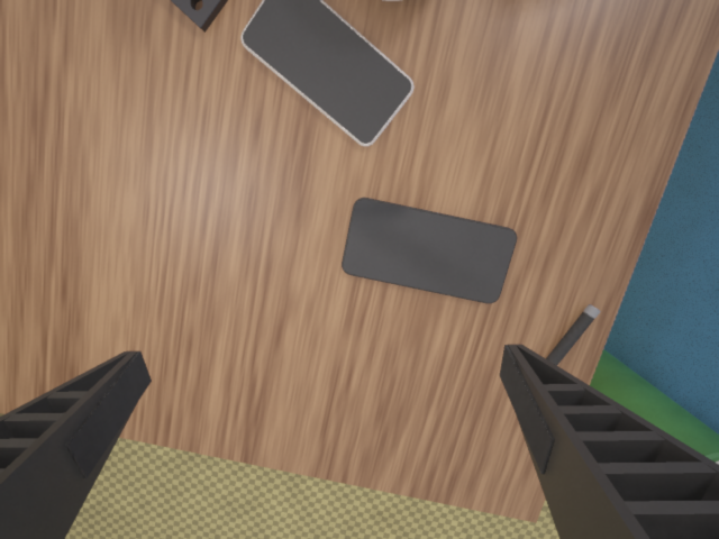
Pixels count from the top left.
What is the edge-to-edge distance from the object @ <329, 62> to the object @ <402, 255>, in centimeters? 4.6
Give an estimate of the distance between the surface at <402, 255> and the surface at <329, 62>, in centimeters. 18.2
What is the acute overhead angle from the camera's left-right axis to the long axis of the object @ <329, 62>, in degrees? 39
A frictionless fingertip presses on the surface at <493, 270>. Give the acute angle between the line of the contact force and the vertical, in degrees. 0
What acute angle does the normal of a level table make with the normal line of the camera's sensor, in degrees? 13
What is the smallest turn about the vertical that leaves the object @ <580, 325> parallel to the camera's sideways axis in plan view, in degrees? 59
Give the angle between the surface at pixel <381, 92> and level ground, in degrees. 0
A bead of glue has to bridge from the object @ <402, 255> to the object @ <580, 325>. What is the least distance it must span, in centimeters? 7.8
